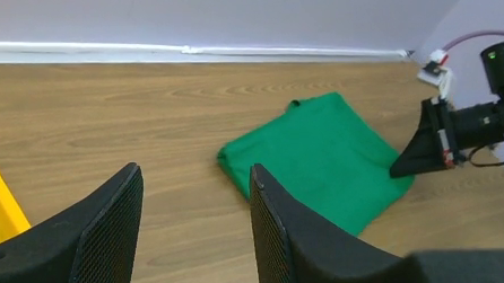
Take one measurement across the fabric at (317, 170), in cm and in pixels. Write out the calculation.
Real size ≈ 19.5 cm
Opposite edges: (273, 121), (365, 224)
Apparent size = √((365 − 273)² + (224 − 121)²) = 138 px
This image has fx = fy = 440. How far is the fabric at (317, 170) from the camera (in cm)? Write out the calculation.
Distance from the camera = focal length × real size / apparent size = 440 × 19.5 / 138 = 62.2 cm
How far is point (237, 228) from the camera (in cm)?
53.4
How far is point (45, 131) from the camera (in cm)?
53.5
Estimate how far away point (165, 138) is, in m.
0.590
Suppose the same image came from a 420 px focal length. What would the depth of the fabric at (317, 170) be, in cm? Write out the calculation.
Distance from the camera = focal length × real size / apparent size = 420 × 19.5 / 138 = 59.3 cm
